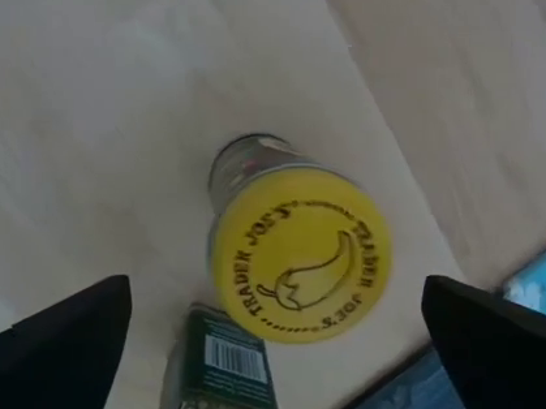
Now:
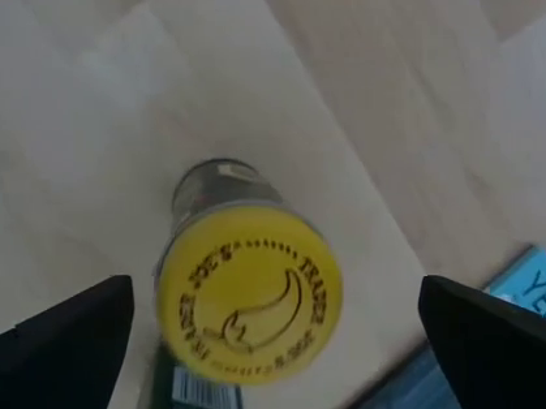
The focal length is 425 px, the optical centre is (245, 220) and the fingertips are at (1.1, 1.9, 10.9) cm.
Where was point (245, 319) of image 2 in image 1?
[298, 277]
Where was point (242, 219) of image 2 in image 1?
[299, 180]
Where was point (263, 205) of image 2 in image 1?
[319, 168]
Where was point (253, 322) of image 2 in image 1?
[305, 281]
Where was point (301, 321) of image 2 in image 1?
[350, 283]
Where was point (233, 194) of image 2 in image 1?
[284, 161]
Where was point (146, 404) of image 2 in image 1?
[179, 366]
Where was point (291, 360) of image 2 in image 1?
[337, 321]
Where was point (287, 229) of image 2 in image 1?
[342, 192]
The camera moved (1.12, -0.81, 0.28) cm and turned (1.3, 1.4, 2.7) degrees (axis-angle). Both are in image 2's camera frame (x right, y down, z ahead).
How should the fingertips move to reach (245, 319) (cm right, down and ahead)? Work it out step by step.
Match in image 1: (298, 277)
Lens distortion: small
Without the rotation = (298, 277) rotated by (-1.3, -1.4, -2.7) degrees = (290, 284)
Parallax in x = 290 - 245 = 45 px
Pixels from centre = 290 - 245 = 45 px
Depth = (focal length × move right - pixels from centre × move ahead) / parallax = (425 × 1.12 - 45 × 0.28) / 45 = (476 - 12.6) / 45 = 463.4 / 45 = 10.3 cm
Right of the camera = (x - centre x) × depth / focal length = (245 - 245) × 10.3 / 425 = 0.0 cm
Down from the camera = (y - centre y) × depth / focal length = (319 - 220) × 10.3 / 425 = 2.4 cm
Offset = (right, down, depth) - fingertips = (0.0, 2.4, 10.3) - (1.1, 1.9, 10.9) = (-1.1, 0.5, -0.6) cm
Between the fingers? yes
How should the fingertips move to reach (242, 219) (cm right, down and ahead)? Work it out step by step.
Match in image 1: (299, 180)
Lens distortion: small
Without the rotation = (299, 180) rotated by (-1.3, -1.4, -2.7) degrees = (287, 188)
Parallax in x = 287 - 242 = 45 px
Pixels from centre = 287 - 245 = 42 px
Depth = (focal length × move right - pixels from centre × move ahead) / parallax = (425 × 1.12 - 42 × 0.28) / 45 = (476 - 11.76) / 45 = 464.24 / 45 = 10.3 cm
Right of the camera = (x - centre x) × depth / focal length = (242 - 245) × 10.3 / 425 = -0.1 cm
Down from the camera = (y - centre y) × depth / focal length = (219 - 220) × 10.3 / 425 = 0.0 cm
Offset = (right, down, depth) - fingertips = (-0.1, 0.0, 10.3) - (1.1, 1.9, 10.9) = (-1.2, -1.9, -0.6) cm
Between the fingers? no
